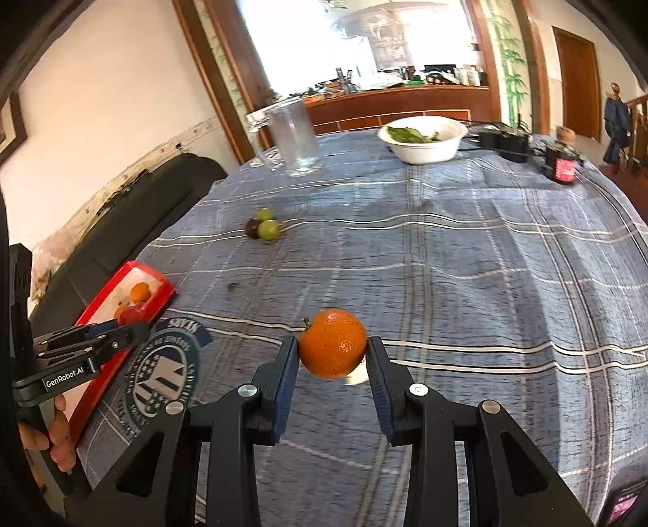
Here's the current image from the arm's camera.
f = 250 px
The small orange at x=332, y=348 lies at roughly 10.7 cm from the camera.
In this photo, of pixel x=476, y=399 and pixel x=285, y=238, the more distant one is pixel x=285, y=238.
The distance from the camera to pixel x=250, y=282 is 25.6 cm.
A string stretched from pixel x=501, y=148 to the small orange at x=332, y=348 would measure 45.0 cm.
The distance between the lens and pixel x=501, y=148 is 31.8 cm.
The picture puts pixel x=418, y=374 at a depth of 14.4 cm.
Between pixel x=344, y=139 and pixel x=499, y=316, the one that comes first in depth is pixel x=499, y=316.
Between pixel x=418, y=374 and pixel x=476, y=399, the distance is 4.2 cm.
